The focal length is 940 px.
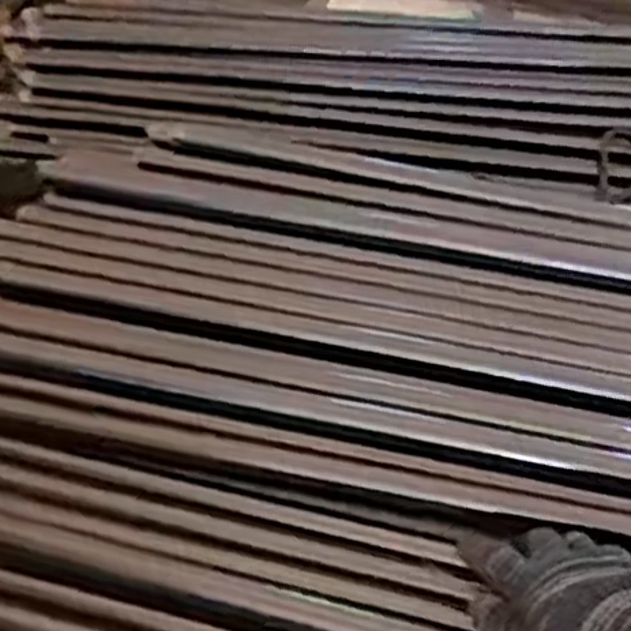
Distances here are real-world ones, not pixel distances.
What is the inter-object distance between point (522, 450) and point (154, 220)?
1.235 ft

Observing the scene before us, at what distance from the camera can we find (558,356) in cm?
68.4

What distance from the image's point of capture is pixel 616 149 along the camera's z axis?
923 millimetres

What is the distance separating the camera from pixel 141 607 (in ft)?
1.952

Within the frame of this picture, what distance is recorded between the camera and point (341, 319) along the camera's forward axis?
2.437 ft

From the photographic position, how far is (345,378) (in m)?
0.679

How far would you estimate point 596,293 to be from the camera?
0.718m

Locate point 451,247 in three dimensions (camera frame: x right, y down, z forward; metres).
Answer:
(0.111, -0.055, 0.772)

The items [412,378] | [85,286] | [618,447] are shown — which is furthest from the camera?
[85,286]

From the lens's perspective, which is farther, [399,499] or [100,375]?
[100,375]

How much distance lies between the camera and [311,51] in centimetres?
106.4

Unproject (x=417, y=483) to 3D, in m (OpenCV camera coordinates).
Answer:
(0.068, 0.113, 0.622)

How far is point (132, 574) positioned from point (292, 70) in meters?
0.617

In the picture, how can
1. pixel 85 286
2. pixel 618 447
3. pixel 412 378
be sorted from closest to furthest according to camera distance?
pixel 618 447 < pixel 412 378 < pixel 85 286

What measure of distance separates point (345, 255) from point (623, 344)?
234 mm

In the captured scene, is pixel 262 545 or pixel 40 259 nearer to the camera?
pixel 262 545

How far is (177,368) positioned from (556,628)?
13.65 inches

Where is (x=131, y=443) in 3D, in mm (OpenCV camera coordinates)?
(-129, 93, 687)

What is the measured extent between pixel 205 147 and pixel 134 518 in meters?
0.372

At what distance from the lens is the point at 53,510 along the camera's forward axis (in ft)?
2.134

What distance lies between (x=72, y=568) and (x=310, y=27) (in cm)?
69.6

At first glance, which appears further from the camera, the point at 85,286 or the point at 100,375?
the point at 85,286

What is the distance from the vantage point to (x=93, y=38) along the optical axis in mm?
1066
